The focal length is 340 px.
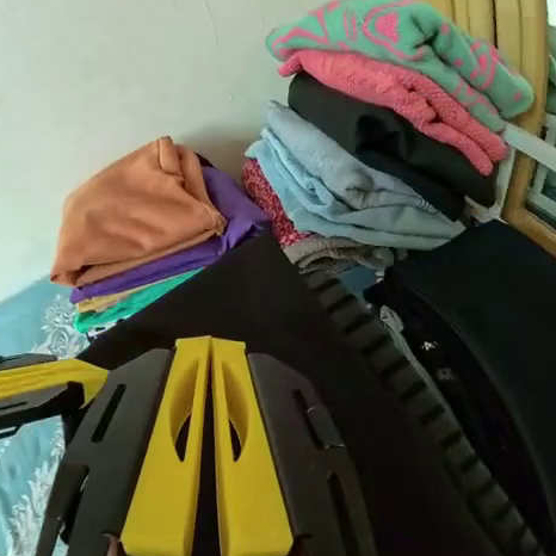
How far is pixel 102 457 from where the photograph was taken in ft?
0.199

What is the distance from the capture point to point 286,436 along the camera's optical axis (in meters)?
0.077

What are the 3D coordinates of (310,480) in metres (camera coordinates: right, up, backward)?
(0.009, -0.044, -0.066)

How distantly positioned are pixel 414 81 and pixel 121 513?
0.481m

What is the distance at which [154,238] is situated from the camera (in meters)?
0.448

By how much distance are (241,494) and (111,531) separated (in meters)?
0.029

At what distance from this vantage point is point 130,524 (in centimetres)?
4.9

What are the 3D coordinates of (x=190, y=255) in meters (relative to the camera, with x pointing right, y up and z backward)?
(-0.123, 0.033, -0.469)

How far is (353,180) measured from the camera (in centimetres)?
44.4

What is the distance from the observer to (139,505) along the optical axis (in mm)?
53

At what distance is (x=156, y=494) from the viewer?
2.22 inches

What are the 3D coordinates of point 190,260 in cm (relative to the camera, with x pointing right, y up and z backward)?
(-12.3, 2.7, -46.9)

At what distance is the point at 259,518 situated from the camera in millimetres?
56

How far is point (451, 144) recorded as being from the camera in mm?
427

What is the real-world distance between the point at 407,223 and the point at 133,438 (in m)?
0.488
